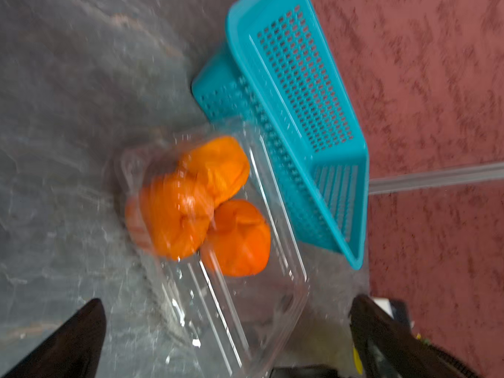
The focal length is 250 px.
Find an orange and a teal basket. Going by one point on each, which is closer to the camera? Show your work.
Orange: pixel (239, 231), depth ≈ 23.9 cm
Teal basket: pixel (269, 79), depth ≈ 45.3 cm
Compare the depths: 23.9 < 45.3
Closer: orange
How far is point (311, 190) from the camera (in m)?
0.293
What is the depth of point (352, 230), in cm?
39.2
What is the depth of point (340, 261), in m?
0.575
